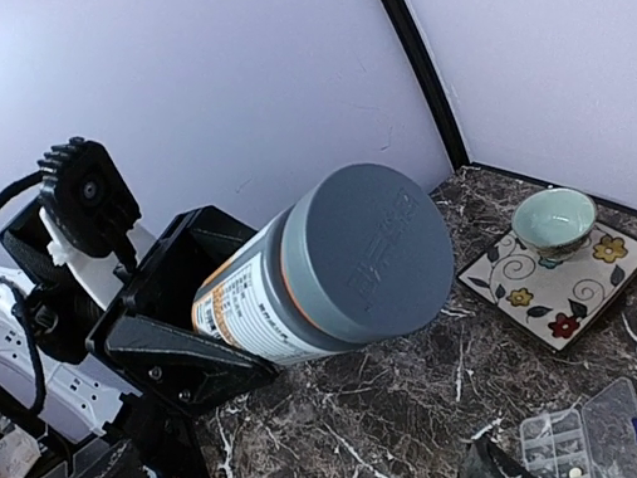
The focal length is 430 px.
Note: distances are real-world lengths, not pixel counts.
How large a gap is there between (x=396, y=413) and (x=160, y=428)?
0.317m

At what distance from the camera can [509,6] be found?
53.3cm

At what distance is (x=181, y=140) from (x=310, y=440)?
1.575 feet

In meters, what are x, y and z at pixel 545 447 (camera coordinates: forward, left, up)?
(0.361, -0.234, -0.209)

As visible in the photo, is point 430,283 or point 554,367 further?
point 554,367

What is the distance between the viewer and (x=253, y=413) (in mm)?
593

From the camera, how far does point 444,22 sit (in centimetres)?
67.0

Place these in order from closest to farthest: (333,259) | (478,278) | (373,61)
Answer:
(333,259), (478,278), (373,61)

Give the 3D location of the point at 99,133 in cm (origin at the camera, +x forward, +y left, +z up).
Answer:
(58.0, 32.9, 16.1)

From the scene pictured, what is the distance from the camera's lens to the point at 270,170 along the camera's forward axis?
0.724 meters

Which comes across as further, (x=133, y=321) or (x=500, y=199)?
(x=500, y=199)

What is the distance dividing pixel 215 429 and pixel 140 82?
540mm

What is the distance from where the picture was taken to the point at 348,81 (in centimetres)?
73.8

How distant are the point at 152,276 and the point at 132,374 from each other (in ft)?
0.166

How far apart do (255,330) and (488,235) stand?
23.16 inches

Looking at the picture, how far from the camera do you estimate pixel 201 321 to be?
181 millimetres

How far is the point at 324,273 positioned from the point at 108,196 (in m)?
0.129

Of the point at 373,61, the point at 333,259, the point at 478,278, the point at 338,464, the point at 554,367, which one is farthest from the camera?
the point at 373,61

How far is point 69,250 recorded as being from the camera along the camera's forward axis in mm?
195

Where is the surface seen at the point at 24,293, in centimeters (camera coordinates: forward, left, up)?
(30.9, 25.3, -4.6)

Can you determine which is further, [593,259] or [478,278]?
[478,278]

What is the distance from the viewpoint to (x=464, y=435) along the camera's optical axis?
42.3cm

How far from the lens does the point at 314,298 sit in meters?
0.109
